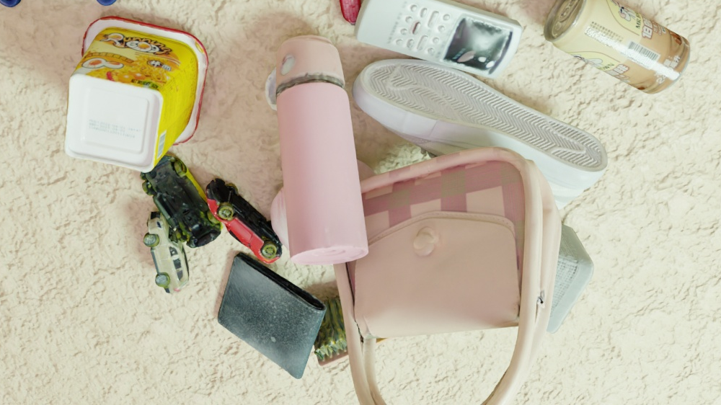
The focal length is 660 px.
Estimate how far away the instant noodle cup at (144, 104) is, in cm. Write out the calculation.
Edges: (150, 24), (119, 166)
Physical span ≈ 12.9 cm
Apparent span = √((150 - 119)² + (166 - 24)²) = 145 px
Distance = focal length × physical span / apparent span = 660 × 12.9 / 145 = 58.7 cm
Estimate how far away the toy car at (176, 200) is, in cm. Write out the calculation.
Edges: (161, 158), (208, 243)
Physical span ≈ 10.0 cm
Apparent span = √((208 - 161)² + (243 - 158)²) = 97 px
Distance = focal length × physical span / apparent span = 660 × 10.0 / 97 = 68.0 cm
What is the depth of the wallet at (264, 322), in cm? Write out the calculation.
Edges: (224, 286), (314, 343)
Physical span ≈ 11.5 cm
Apparent span = √((314 - 224)² + (343 - 286)²) = 107 px
Distance = focal length × physical span / apparent span = 660 × 11.5 / 107 = 70.9 cm
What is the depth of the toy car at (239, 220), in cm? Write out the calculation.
Edges: (208, 183), (280, 256)
Physical span ≈ 10.6 cm
Apparent span = √((280 - 208)² + (256 - 183)²) = 103 px
Distance = focal length × physical span / apparent span = 660 × 10.6 / 103 = 67.9 cm
